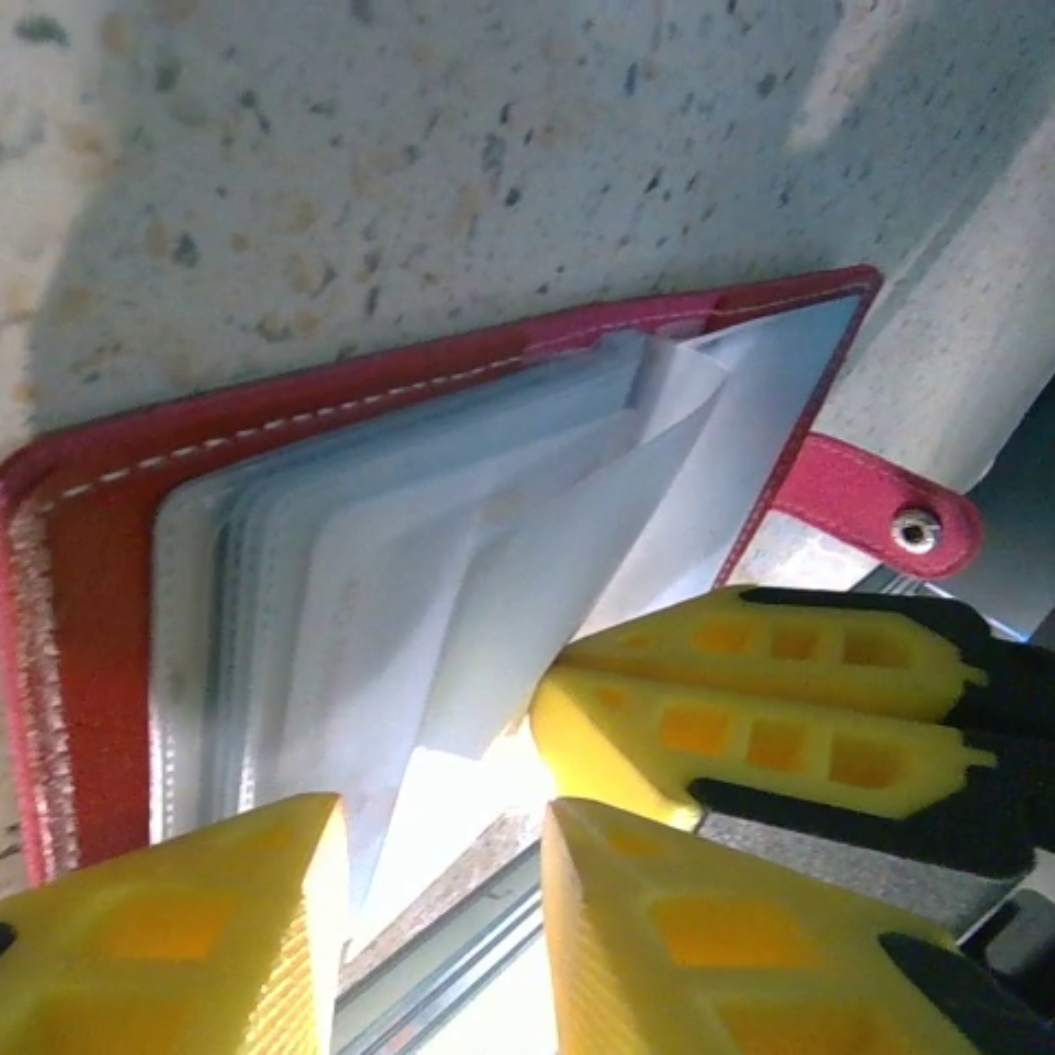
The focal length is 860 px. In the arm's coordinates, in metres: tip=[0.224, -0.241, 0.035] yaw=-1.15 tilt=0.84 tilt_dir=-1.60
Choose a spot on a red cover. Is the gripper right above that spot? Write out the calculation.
Red cover: at (93, 550)
Spot straight below the gripper: (340, 740)
Error right in the image ~ -0.015 m
Error up in the image ~ 0.042 m
Image right, in the arm's axes = (cos(yaw), sin(yaw)) = (cos(-1.15), sin(-1.15)) = (0.408, -0.913)
Image up, in the arm's axes = (-sin(yaw), cos(yaw)) = (0.913, 0.408)
Move = error right * image right + error up * image up = -0.015 * (0.408, -0.913) + 0.042 * (0.913, 0.408) = (0.032, 0.031) m
Target = tip + move = (0.224, -0.241) + (0.032, 0.031) = (0.256, -0.210) m
Length of the move = sqrt(0.032**2 + 0.031**2) = 0.045 m
Lined up (within 0.02 m)? 0.045 >= 0.02, so no
